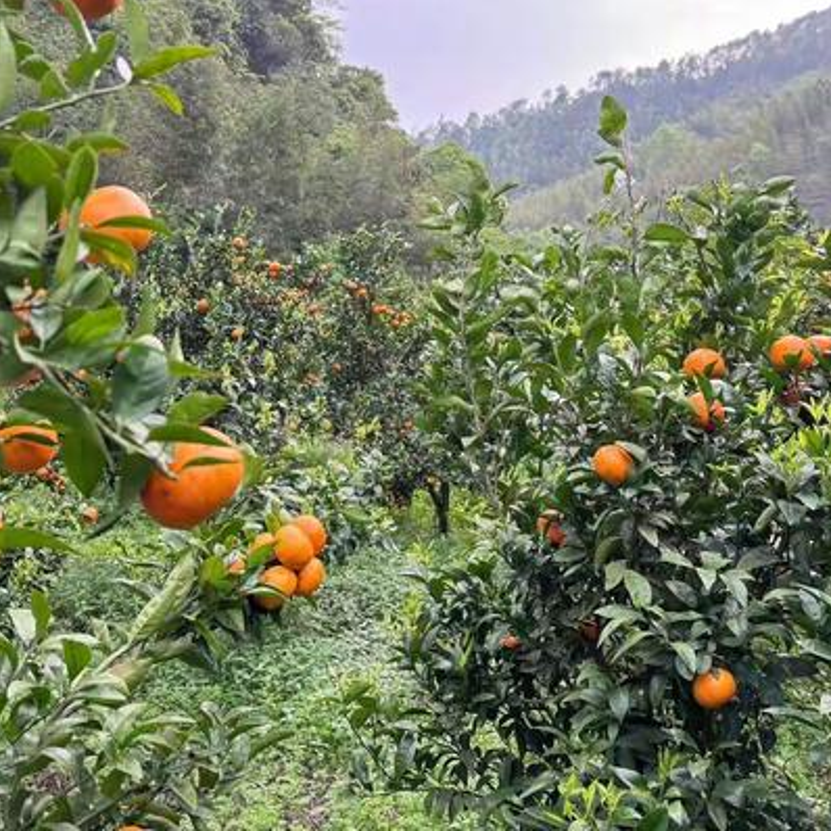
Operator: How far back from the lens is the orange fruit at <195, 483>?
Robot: roughly 107.6 cm
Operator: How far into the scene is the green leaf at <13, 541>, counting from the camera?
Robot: roughly 111.8 cm
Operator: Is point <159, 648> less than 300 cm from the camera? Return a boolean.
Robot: true
